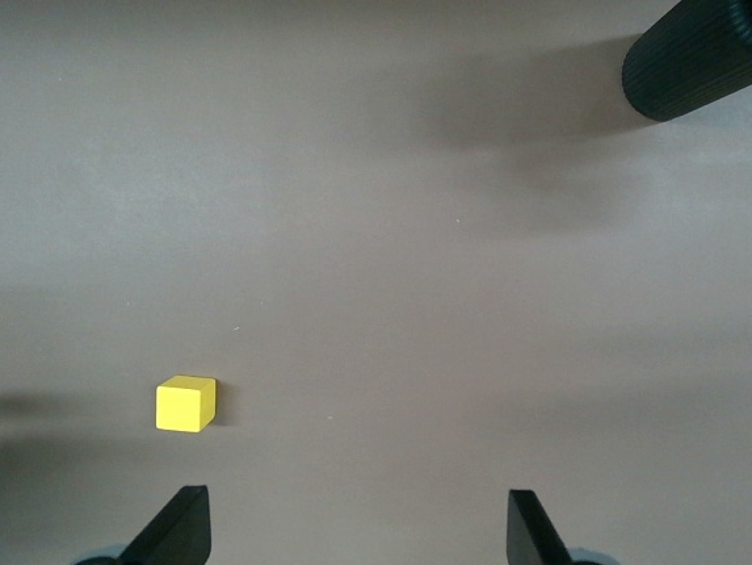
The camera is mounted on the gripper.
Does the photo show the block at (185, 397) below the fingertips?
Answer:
Nope
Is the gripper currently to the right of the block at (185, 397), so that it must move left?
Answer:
Yep
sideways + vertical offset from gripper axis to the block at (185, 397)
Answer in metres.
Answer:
Left: 0.216 metres / down: 0.072 metres
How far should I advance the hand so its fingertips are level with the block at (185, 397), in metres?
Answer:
0.384 metres
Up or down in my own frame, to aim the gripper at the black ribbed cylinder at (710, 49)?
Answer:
Up
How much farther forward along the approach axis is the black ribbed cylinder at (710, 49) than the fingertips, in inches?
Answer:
9.9 inches
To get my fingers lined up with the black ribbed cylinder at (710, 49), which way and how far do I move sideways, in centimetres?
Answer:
Right: 25.6 centimetres
